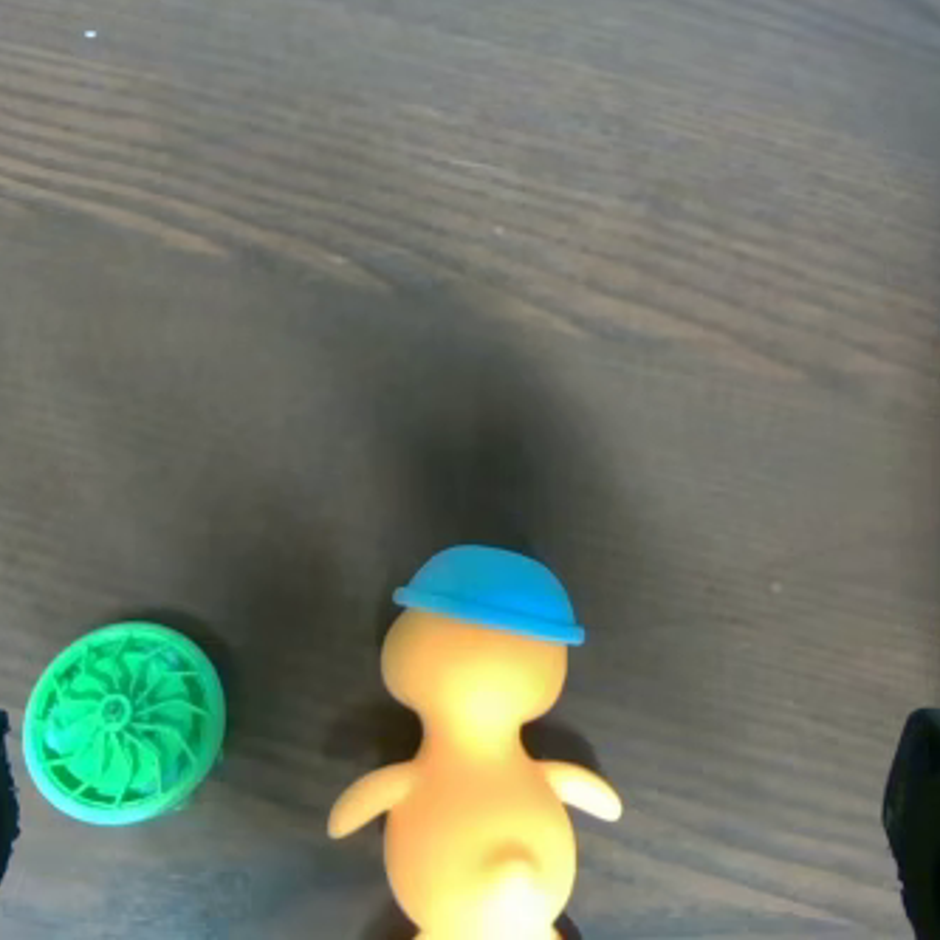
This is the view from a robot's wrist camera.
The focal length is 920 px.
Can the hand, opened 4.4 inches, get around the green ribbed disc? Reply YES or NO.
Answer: YES
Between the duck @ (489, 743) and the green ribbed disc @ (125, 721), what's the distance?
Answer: 3.8 inches
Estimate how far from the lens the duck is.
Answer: 9.4 inches
